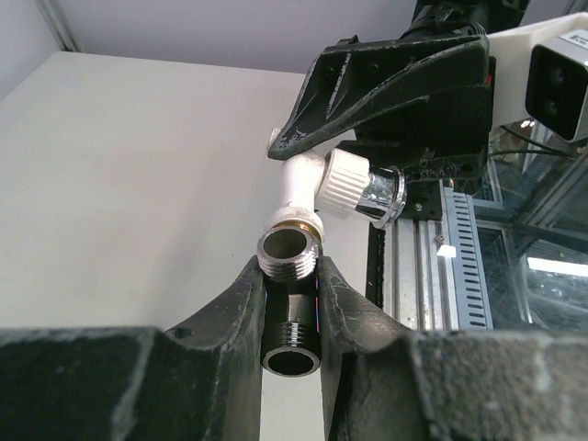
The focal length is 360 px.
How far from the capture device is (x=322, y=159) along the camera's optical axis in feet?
0.664

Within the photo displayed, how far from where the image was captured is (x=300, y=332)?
4.68 inches

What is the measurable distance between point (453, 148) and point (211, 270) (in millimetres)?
330

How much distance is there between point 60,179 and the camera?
552 millimetres

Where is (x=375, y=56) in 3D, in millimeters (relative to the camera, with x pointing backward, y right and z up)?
(-208, 46, 96)

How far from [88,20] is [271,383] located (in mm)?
851

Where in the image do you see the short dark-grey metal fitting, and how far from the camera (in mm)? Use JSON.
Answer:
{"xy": [292, 317], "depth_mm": 122}

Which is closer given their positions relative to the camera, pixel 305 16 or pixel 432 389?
pixel 432 389

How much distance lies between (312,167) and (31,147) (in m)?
0.614

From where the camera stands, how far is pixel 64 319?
417mm

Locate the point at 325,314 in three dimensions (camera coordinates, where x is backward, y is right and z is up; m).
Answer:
(-0.098, 0.008, -0.026)

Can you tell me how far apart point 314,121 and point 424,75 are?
0.207 ft

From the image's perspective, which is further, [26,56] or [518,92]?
[26,56]

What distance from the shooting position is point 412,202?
0.517 metres

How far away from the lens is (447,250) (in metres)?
0.482

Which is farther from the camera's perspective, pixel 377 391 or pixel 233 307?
pixel 233 307

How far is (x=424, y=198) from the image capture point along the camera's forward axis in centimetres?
52.2

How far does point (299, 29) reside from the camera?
0.725m
